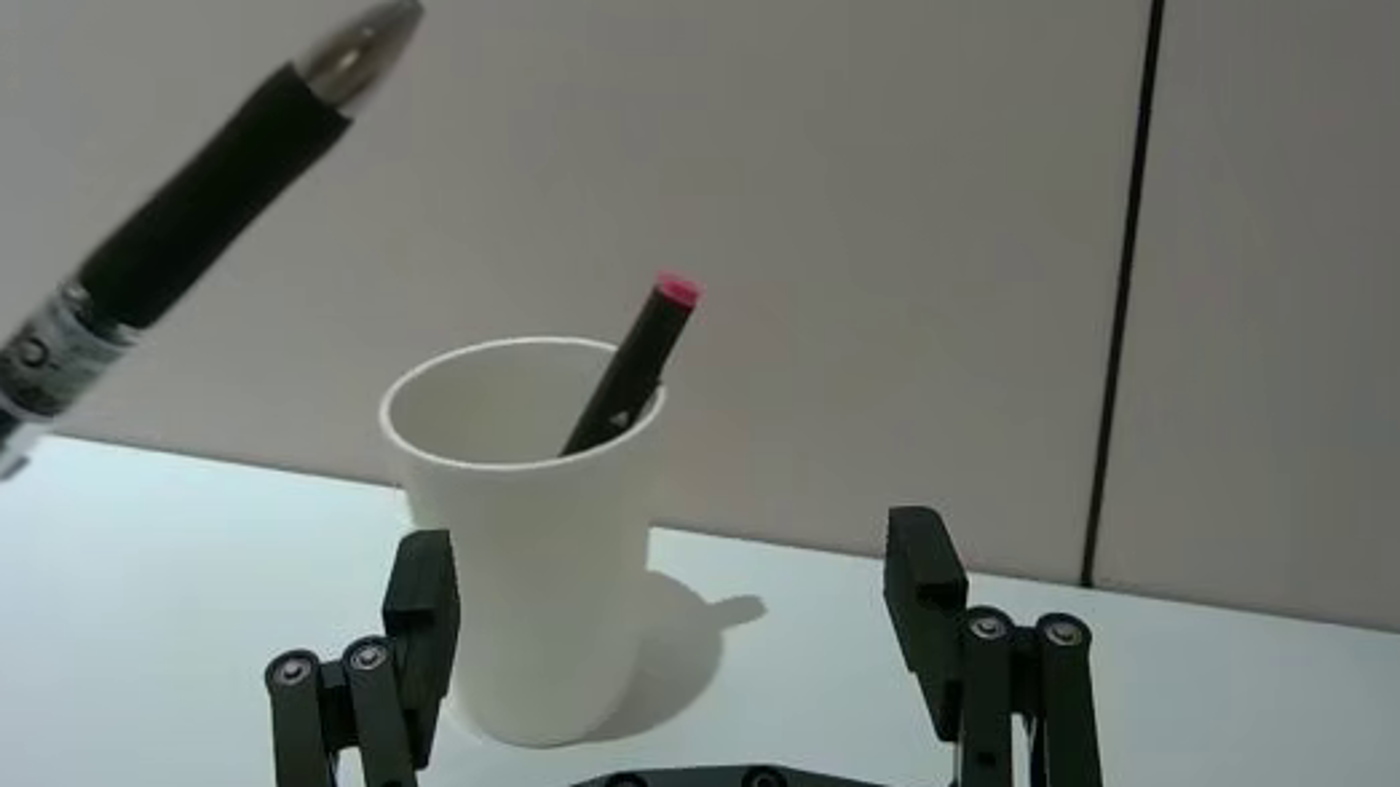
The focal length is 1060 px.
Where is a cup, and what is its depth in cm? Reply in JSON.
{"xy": [523, 509], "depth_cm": 29.4}
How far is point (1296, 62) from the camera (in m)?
0.326
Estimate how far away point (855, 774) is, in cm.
33.5
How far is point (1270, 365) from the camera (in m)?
0.358
